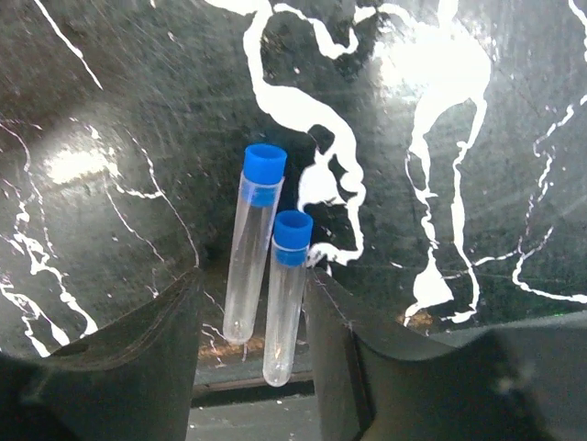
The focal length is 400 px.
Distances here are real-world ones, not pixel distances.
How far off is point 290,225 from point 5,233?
0.112m

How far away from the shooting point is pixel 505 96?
0.388 ft

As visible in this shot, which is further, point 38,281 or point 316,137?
point 38,281

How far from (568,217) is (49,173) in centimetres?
17.7

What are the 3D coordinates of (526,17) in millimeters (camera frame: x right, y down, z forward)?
(60, -52, 108)

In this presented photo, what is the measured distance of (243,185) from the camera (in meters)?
0.128

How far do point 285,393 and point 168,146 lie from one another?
13.8 centimetres

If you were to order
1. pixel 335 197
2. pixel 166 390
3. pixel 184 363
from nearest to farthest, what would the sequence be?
pixel 166 390 < pixel 184 363 < pixel 335 197

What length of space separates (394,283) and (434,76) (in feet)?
0.247

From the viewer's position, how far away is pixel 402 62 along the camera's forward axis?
113mm

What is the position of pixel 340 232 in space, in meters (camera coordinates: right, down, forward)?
(0.016, 0.004, 0.143)

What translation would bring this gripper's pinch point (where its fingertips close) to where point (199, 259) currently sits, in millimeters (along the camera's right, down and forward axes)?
(-21, -6, 2)

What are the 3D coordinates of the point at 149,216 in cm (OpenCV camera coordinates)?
(-5.3, -0.1, 14.1)

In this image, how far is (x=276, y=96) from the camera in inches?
4.66

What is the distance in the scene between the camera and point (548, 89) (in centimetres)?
11.7

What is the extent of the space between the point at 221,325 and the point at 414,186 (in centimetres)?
9.7

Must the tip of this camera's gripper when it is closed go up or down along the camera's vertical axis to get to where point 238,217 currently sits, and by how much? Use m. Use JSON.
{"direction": "up", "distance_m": 0.022}

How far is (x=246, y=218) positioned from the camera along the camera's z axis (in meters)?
0.134

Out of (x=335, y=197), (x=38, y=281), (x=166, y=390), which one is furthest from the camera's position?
(x=38, y=281)

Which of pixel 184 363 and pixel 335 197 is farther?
pixel 335 197

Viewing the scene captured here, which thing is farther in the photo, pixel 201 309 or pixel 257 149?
pixel 201 309

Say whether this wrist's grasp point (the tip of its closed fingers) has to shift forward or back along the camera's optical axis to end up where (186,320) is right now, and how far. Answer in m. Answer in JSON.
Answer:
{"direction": "back", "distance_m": 0.036}

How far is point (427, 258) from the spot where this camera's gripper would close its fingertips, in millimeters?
64

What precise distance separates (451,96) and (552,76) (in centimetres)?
2.6

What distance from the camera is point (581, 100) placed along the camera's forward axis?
11.9 cm

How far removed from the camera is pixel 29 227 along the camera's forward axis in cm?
14.3

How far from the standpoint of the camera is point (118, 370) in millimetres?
58
